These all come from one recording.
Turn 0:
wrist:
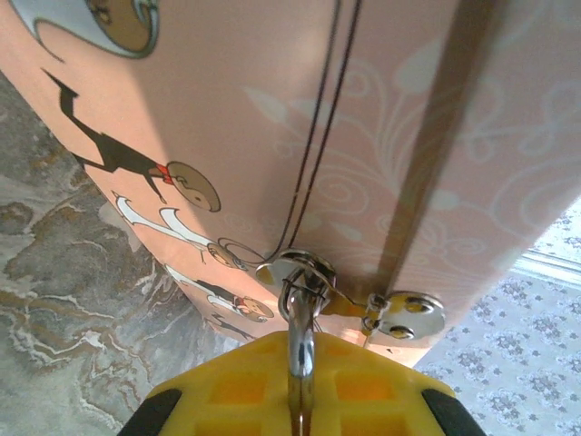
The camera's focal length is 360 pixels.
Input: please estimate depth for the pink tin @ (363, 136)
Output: The pink tin @ (363, 136) has a depth from the camera of 43 mm.
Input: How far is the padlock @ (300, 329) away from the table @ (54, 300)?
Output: Going straight from the padlock @ (300, 329) to the table @ (54, 300) covers 61 mm.
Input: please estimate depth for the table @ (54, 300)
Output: In camera coordinates, the table @ (54, 300) has a depth of 83 mm.
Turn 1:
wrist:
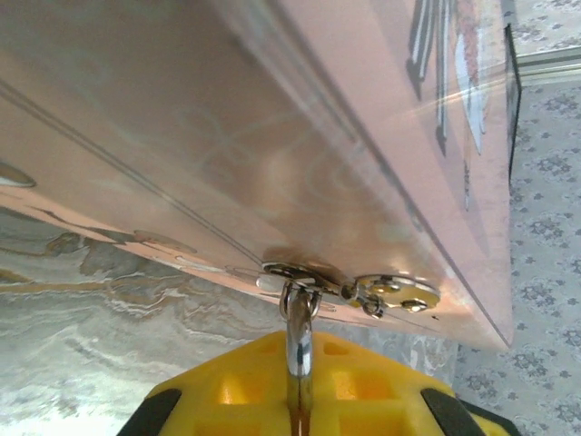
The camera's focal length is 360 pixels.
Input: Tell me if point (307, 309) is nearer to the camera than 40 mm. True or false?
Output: false
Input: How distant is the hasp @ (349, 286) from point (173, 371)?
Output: As the crow flies, point (173, 371) to the hasp @ (349, 286) is 103 mm.
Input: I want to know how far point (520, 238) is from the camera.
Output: The distance between the lens and point (520, 238) is 636 mm.
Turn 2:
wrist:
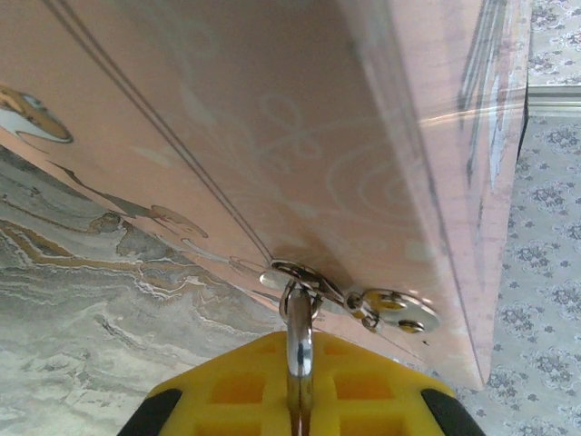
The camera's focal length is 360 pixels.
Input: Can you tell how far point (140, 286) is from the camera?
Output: From the viewpoint of this photo, point (140, 286) is 129 mm away.
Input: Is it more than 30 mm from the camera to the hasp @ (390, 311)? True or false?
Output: true
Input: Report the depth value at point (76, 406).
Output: The depth at point (76, 406) is 119 mm.
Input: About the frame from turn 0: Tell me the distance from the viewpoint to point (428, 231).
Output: Along the camera's viewing axis, point (428, 231) is 51 mm out.
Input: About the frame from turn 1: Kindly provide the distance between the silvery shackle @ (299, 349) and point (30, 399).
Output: The estimated distance from point (30, 399) to the silvery shackle @ (299, 349) is 96 mm.
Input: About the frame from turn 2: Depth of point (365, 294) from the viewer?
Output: From the lens, point (365, 294) is about 76 mm away.
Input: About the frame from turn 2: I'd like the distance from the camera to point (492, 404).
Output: Point (492, 404) appears at a camera distance of 606 mm.
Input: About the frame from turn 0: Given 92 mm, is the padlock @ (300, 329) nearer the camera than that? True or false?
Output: true
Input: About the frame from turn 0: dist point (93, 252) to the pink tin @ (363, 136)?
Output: distance from point (93, 252) to the pink tin @ (363, 136) is roughly 79 mm
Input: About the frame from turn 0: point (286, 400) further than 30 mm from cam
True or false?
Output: true
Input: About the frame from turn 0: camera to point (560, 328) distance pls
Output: The camera is separated from point (560, 328) by 699 mm.
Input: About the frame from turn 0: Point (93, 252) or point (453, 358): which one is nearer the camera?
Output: Of point (93, 252) and point (453, 358), the shallower in depth is point (93, 252).
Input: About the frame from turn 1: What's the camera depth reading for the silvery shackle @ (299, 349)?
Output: The depth at the silvery shackle @ (299, 349) is 67 mm.
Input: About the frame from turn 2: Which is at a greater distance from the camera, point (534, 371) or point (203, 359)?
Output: Given point (534, 371) and point (203, 359), the farther one from the lens is point (534, 371).
